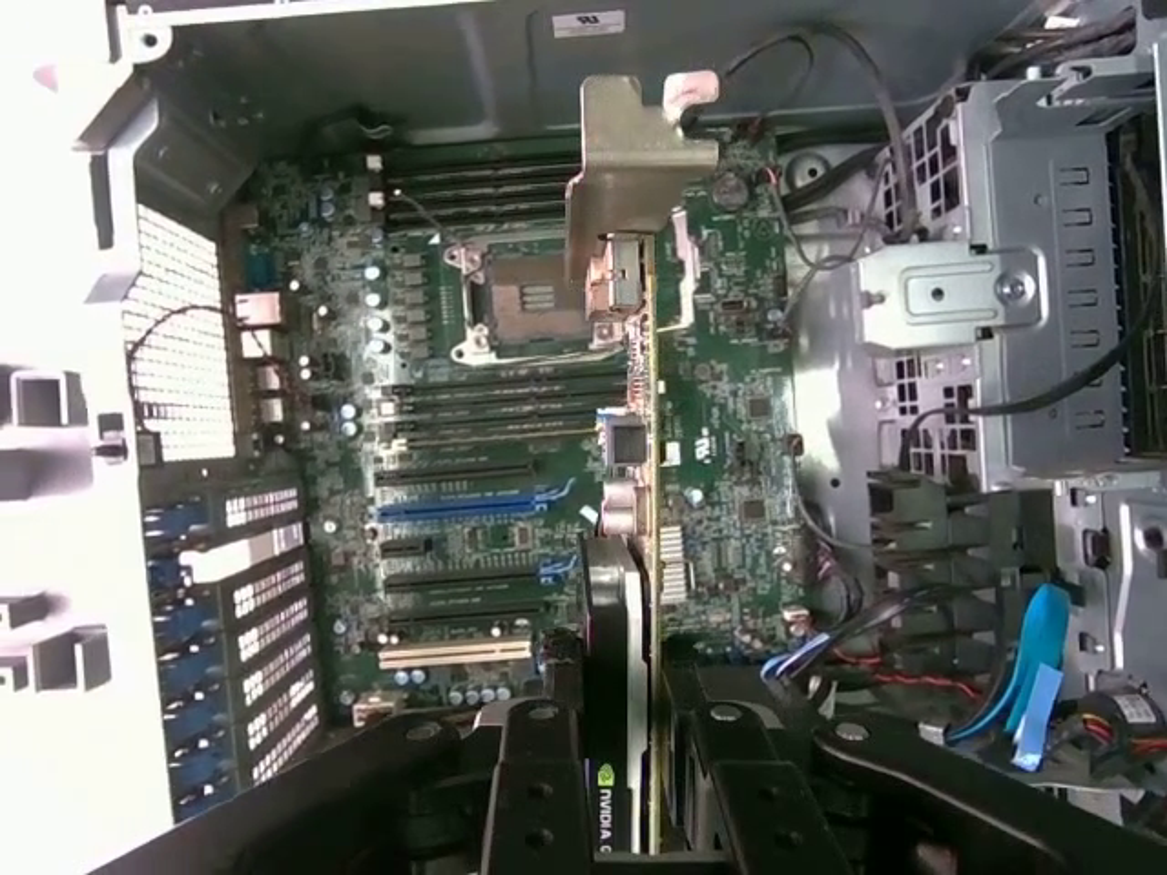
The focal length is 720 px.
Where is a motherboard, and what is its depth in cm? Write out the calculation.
Position in the image: (471, 423)
Endpoints: (288, 447), (788, 390)
Span in pixels = √((788 - 288)² + (447 - 390)²) = 503 px
Physical span ≈ 29.0 cm
Depth = focal length · physical span / span in pixels = 720 · 29.0 / 503 = 41.5 cm
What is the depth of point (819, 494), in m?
0.431
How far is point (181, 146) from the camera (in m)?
0.302
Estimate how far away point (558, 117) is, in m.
0.394
